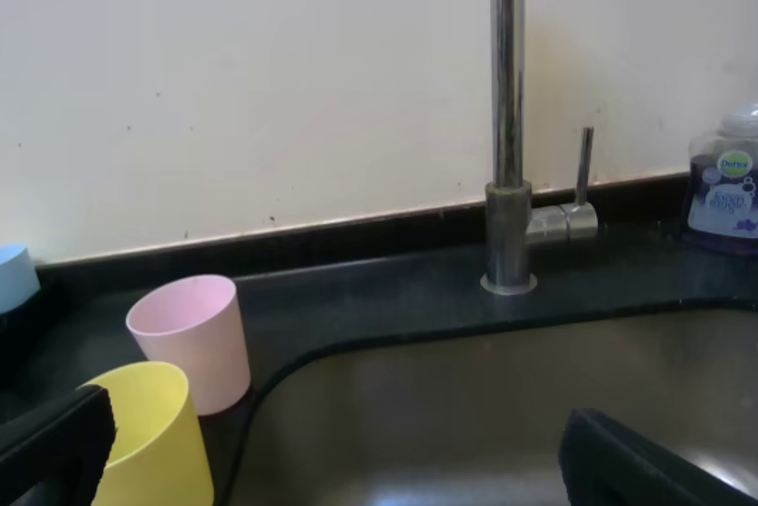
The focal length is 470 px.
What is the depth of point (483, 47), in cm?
43.6
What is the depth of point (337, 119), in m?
0.468
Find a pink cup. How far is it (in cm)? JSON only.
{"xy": [189, 340], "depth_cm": 30.0}
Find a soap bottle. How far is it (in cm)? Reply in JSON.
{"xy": [740, 179], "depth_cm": 39.8}
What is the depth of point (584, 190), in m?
0.391
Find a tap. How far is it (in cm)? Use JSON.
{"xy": [506, 156], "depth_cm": 36.9}
